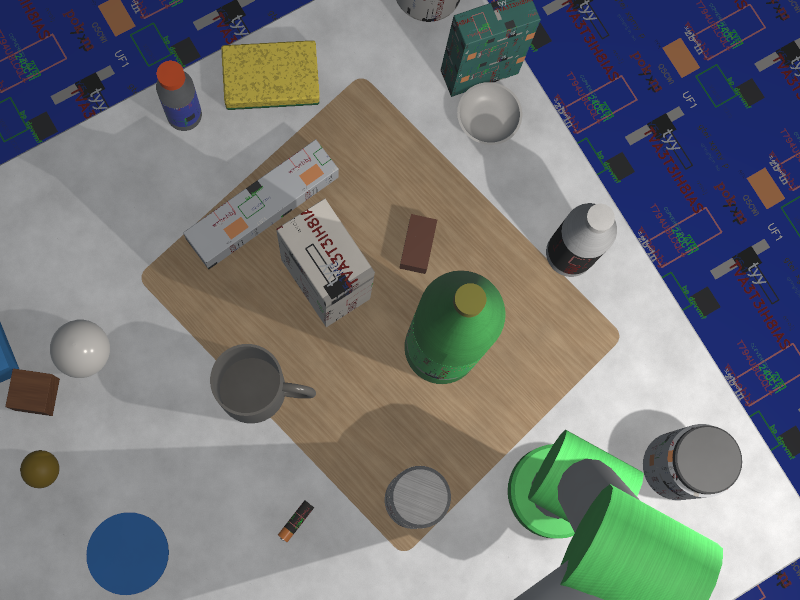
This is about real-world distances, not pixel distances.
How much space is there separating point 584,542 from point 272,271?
70.1cm

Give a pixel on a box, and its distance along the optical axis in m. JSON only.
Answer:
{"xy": [488, 43], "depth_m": 1.405}

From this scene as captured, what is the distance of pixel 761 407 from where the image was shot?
2410mm

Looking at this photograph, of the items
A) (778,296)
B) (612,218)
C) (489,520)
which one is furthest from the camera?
(778,296)

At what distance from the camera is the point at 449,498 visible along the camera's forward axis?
133.8 centimetres

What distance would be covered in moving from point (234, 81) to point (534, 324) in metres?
0.463

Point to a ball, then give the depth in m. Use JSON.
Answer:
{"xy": [39, 469], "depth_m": 1.395}

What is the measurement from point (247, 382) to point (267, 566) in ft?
0.695

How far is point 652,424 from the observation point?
4.877 ft

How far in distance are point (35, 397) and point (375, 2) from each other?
0.630 m

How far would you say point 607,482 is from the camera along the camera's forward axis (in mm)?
1089

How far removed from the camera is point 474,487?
146.1 cm

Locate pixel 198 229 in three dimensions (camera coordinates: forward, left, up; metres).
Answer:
(1.460, 0.234, 0.082)

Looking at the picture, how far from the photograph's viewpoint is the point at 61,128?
2.434 metres

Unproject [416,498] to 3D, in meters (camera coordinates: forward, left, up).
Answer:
(1.334, -0.018, -0.211)

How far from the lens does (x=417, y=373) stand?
147.1cm

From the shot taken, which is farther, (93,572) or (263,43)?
(263,43)

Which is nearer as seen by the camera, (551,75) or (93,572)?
(93,572)

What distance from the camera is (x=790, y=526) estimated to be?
1473 mm
